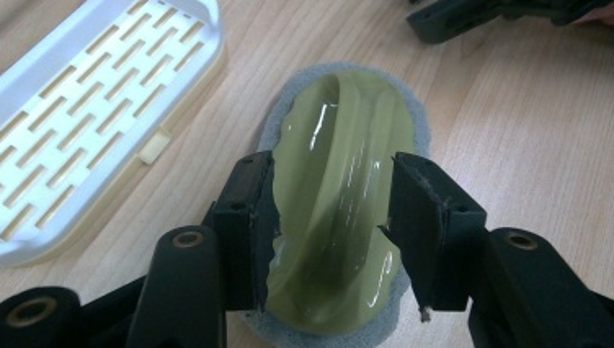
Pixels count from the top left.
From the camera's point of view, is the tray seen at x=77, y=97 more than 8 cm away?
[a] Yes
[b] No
a
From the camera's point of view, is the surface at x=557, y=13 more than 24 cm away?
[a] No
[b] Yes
a
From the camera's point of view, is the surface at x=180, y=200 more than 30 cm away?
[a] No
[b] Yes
a
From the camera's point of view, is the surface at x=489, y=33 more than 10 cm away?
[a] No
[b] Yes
b
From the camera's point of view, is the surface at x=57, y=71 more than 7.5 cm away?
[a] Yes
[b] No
a
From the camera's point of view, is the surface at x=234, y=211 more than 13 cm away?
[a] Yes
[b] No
b
